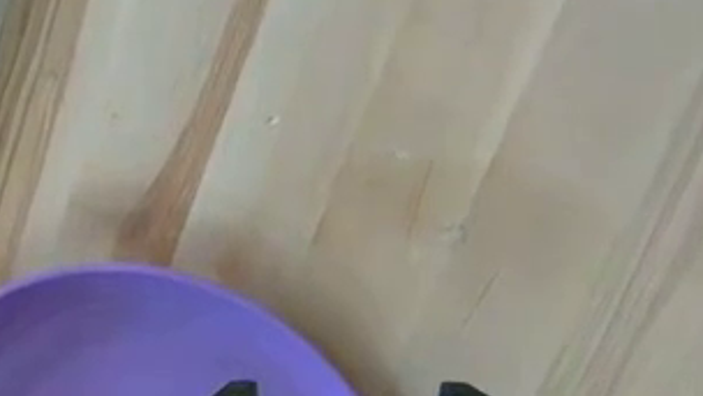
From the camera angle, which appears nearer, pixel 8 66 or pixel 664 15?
pixel 664 15

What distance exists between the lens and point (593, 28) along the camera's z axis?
0.24 meters

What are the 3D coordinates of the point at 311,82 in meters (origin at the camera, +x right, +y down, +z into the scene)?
(-0.014, -0.038, 0.256)

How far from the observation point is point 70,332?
10.38 inches

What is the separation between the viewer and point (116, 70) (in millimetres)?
263

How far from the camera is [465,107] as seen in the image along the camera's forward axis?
25.1 cm

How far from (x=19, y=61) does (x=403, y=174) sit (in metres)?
0.14

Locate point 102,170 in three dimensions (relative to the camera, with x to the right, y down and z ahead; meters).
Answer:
(-0.090, -0.010, 0.267)

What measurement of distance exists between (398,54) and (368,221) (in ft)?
0.18

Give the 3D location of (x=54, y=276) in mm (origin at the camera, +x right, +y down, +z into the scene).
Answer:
(-100, 26, 243)

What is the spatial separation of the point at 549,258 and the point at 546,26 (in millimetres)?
73

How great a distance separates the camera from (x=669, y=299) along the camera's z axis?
24.8cm

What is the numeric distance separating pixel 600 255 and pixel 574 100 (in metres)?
0.05

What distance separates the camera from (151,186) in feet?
0.87

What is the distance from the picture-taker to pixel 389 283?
0.26 meters

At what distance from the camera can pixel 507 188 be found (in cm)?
25.2

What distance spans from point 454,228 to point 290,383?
0.08m

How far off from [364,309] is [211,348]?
0.06m

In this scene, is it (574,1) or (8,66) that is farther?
(8,66)

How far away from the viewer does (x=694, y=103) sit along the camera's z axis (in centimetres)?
24.4
